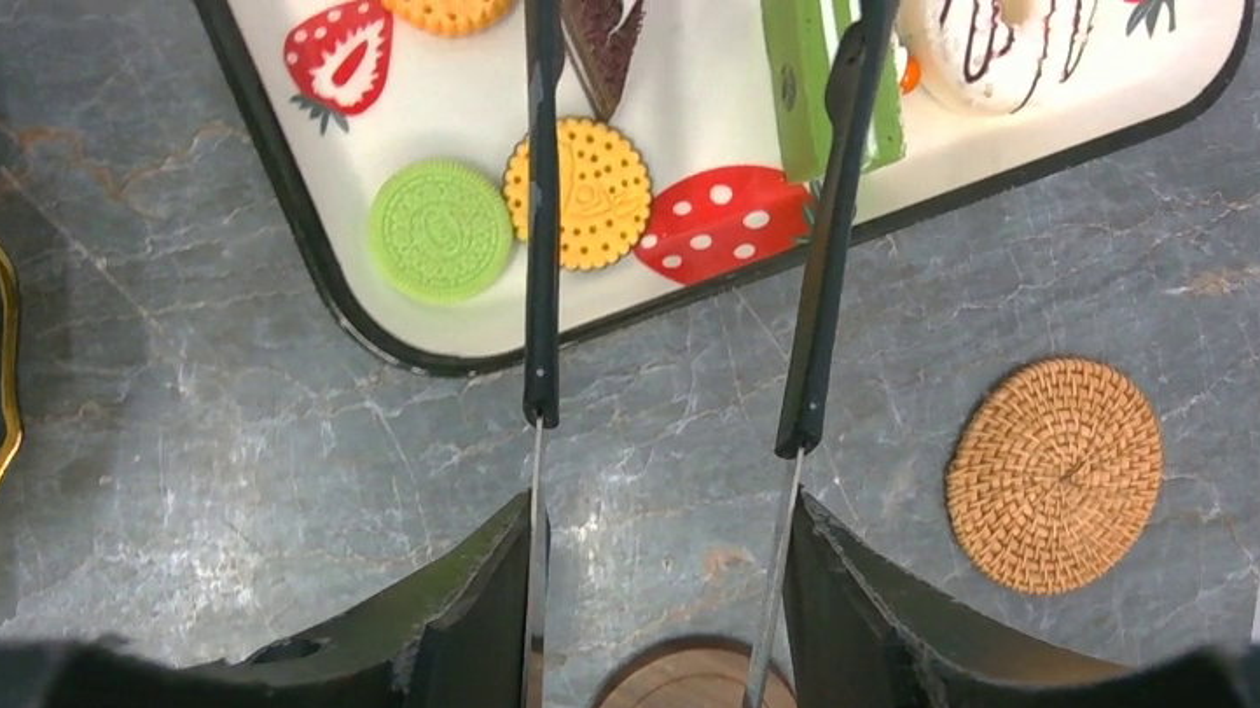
> Is the green macaron or the woven coaster at (1054,471) wider in reality?
the woven coaster
> When the white donut is moved to the green cake slice, does it go right or left in the photo?
left
> Say whether the white donut appears up or down from the woven coaster at (1054,471) in the image.
up
> Relative to the tray at (1152,74), tell me if the green cake slice is right or left in the image.
left
> Reply with right or left: which side of the green cake slice is the woven coaster at (1054,471) on in the image?
right
